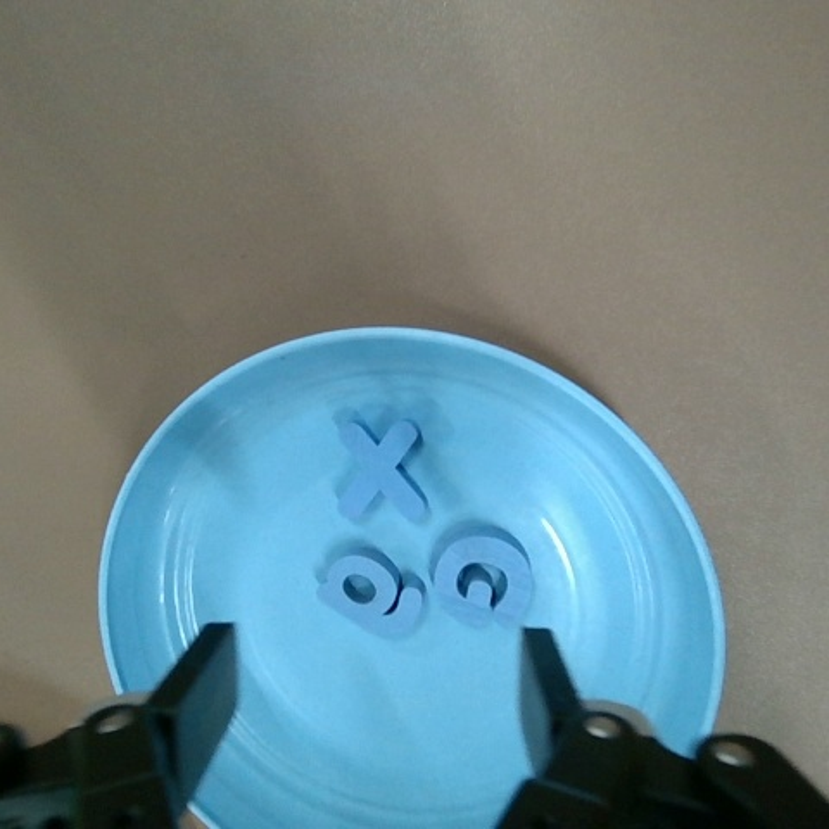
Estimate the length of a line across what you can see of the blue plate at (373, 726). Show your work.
Real span ≈ 19.0 cm
Edge pixels: (101, 578), (715, 578)
Apparent span = 715 - 101 = 614 px
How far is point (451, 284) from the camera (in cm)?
21.0
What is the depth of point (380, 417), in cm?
21.7
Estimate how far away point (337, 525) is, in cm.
22.6
